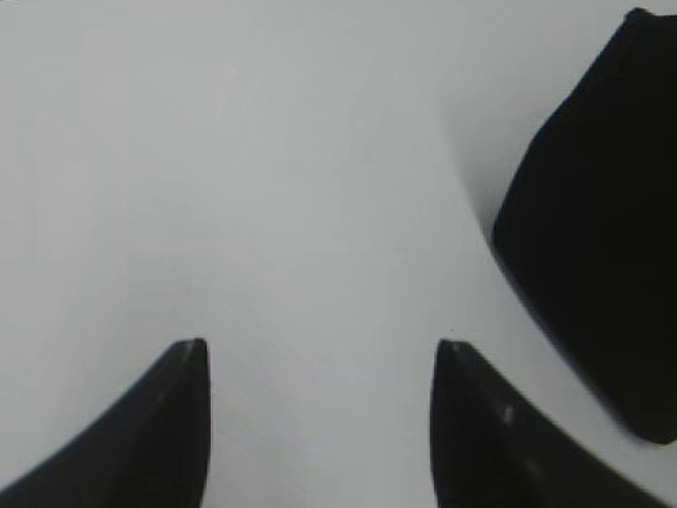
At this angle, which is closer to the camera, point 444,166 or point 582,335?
point 582,335

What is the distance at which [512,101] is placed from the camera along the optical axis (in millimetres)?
542

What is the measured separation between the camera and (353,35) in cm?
58.6

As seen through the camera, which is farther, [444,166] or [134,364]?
[444,166]

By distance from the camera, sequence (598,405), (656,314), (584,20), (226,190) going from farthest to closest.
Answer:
(584,20), (226,190), (598,405), (656,314)

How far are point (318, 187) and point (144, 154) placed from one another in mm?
138

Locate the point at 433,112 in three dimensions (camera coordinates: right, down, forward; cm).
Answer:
(7.4, -11.1, 53.6)

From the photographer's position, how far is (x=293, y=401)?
40.9cm

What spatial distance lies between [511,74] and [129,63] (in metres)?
0.32

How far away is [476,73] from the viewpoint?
559 millimetres

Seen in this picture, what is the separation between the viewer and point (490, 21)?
1.950ft

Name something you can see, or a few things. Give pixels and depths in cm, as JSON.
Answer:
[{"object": "black bag", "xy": [641, 232], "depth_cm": 34.3}]

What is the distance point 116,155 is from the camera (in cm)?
51.2

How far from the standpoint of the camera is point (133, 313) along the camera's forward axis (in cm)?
44.0

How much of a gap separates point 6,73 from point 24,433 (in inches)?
12.60

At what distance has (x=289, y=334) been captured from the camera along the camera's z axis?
43.2 centimetres

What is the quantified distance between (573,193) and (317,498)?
0.21 metres

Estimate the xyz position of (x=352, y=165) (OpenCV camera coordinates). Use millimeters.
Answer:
(10, -66, 506)
